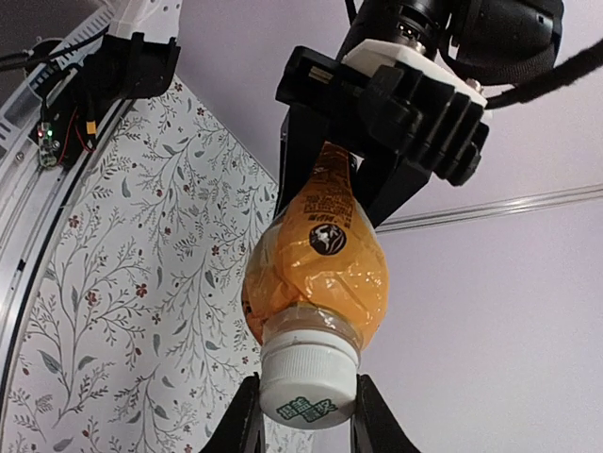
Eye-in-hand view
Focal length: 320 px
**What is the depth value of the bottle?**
In this image, the depth of the bottle is roughly 4.0 inches.

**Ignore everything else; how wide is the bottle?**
The width across the bottle works out to 2.1 inches.

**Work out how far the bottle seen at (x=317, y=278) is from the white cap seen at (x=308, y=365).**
The white cap seen at (x=308, y=365) lies at a distance from the bottle seen at (x=317, y=278) of about 1.1 inches.

